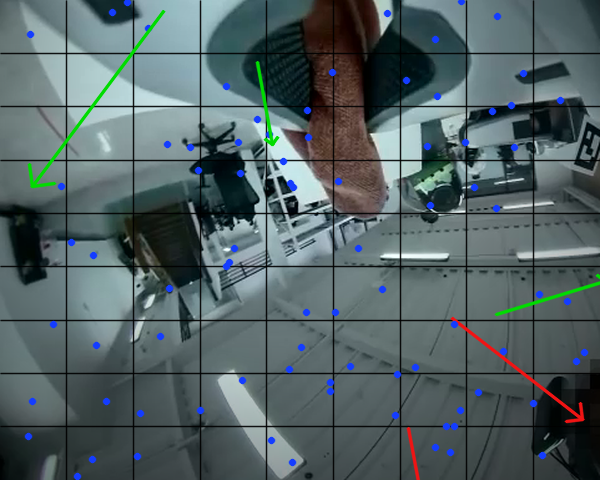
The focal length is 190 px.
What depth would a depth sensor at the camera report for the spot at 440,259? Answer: 235 centimeters
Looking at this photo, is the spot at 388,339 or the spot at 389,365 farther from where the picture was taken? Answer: The spot at 388,339
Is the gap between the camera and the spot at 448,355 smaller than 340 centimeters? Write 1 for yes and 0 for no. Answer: 1
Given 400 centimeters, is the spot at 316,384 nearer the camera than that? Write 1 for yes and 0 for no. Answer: 1
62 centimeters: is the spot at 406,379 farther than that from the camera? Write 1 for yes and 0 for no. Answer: 1
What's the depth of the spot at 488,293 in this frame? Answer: 171 centimeters
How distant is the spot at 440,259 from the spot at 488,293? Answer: 85 centimeters
